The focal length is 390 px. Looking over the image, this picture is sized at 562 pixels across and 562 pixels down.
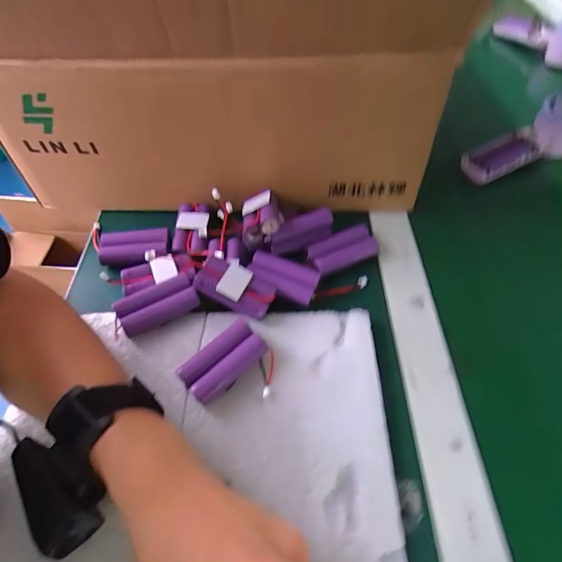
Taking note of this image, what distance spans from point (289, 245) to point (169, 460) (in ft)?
0.752

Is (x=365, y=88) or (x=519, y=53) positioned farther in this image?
(x=519, y=53)

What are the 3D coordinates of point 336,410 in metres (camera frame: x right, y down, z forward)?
(0.041, 0.095, 0.286)

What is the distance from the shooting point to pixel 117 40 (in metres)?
0.281

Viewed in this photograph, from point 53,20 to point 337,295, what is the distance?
303mm

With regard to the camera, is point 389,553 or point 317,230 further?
point 317,230

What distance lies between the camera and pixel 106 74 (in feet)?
1.000

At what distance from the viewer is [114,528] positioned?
23.6 cm

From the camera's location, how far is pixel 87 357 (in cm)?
26.9

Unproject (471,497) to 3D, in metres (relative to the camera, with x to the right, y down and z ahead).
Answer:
(0.128, 0.146, 0.262)

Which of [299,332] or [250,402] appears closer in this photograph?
[250,402]

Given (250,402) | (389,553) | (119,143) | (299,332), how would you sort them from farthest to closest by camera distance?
(119,143), (299,332), (250,402), (389,553)

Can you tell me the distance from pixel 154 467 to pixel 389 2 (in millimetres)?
443

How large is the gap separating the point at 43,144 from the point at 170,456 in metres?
0.309

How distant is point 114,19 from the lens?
26.2 centimetres

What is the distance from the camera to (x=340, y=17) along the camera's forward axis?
1.190 ft

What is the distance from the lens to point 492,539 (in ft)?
0.808

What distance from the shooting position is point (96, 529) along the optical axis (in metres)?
0.233

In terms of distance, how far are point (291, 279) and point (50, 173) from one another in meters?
0.265

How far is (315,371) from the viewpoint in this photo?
0.304 metres

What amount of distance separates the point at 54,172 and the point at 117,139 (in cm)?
7.7

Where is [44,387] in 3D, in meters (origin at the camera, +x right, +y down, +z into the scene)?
(-0.157, 0.071, 0.258)

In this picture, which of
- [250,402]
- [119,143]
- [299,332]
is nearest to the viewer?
[250,402]
